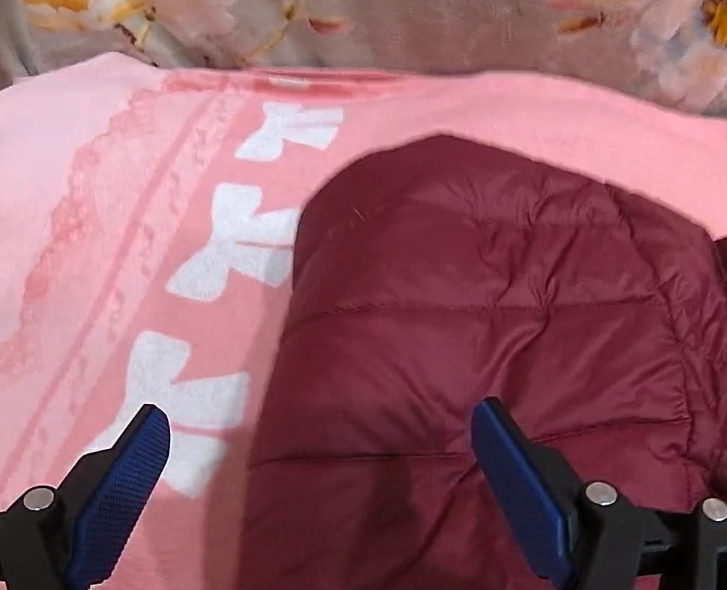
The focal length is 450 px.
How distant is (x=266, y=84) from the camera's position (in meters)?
0.436

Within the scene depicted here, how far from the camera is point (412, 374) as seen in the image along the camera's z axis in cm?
16.0

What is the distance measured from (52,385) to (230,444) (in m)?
0.137

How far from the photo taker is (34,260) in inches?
11.26

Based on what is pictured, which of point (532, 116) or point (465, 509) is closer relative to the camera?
point (465, 509)

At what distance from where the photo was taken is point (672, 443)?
0.133 metres

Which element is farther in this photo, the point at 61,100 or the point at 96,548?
the point at 61,100

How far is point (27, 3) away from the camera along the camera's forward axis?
0.313 meters

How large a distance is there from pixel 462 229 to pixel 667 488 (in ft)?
0.457

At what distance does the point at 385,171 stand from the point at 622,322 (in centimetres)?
14.1

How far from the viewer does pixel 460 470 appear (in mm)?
143

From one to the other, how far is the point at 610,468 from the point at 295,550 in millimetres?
112

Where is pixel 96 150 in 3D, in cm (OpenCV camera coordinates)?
(-23.3, -12.8, 32.7)

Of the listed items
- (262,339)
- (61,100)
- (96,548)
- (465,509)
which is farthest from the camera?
(61,100)

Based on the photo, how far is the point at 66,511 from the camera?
0.199 ft

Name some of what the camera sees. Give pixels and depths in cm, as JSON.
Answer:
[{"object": "pink blanket", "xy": [27, 318], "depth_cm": 27.0}, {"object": "maroon quilted puffer jacket", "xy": [499, 318], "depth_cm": 17.2}]

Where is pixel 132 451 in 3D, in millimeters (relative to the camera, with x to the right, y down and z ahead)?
(-50, 35, 84)

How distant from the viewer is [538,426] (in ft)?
0.489
